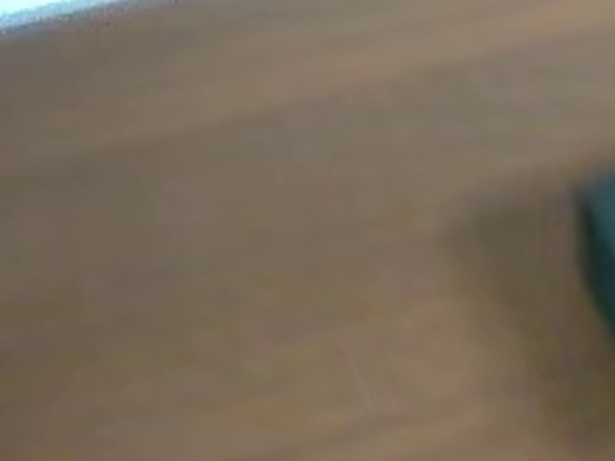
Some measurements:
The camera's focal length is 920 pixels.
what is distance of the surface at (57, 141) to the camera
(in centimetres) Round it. Depth: 63 centimetres.
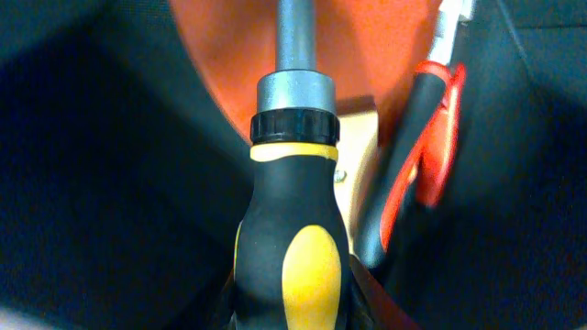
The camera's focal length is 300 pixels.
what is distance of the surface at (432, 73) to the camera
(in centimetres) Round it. Depth: 11 centimetres.
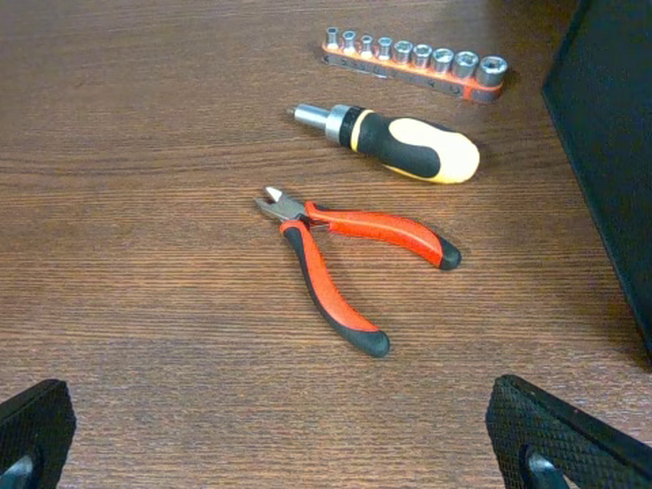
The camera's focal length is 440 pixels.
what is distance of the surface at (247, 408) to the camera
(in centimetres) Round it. Depth: 19 centimetres.
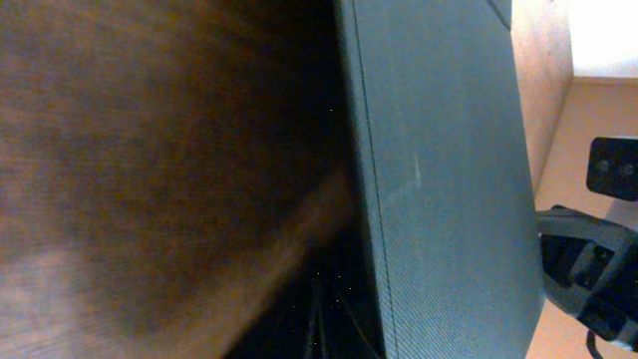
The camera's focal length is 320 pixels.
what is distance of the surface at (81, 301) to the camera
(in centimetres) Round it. Depth: 8 centimetres.
